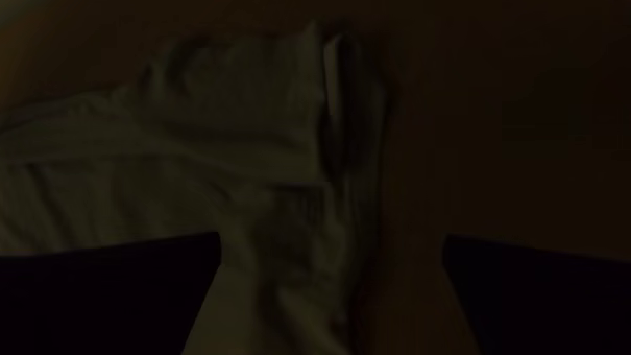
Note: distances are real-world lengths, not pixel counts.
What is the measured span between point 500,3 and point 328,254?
285 millimetres

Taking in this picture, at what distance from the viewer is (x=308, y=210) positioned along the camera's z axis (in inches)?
10.56

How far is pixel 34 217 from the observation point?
0.317 metres

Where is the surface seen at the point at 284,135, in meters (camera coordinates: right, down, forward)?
(-0.025, -0.034, 0.286)

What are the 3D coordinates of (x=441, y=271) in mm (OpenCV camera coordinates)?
(90, 69, 242)

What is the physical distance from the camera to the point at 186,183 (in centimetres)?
29.1

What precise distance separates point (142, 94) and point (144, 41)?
77 millimetres

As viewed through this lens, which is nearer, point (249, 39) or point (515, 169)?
point (515, 169)

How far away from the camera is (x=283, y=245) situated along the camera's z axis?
26.4cm

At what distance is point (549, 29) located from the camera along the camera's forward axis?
273 millimetres

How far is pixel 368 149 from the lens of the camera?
0.271 meters

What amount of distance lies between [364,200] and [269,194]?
0.073m

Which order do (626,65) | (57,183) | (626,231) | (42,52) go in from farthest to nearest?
(42,52) > (57,183) > (626,65) > (626,231)

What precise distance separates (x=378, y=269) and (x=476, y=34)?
223mm

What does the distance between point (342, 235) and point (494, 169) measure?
12.8 centimetres

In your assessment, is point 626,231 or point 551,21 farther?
point 551,21

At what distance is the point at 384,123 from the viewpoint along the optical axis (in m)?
0.276

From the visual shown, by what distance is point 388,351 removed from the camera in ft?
0.766

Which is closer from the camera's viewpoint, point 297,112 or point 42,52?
point 297,112

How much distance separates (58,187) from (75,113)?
8.5 cm

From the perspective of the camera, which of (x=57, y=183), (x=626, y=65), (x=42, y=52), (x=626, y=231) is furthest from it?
(x=42, y=52)

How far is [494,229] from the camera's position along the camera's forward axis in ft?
0.795

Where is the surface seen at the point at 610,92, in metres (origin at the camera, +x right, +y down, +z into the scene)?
(0.279, -0.076, 0.247)
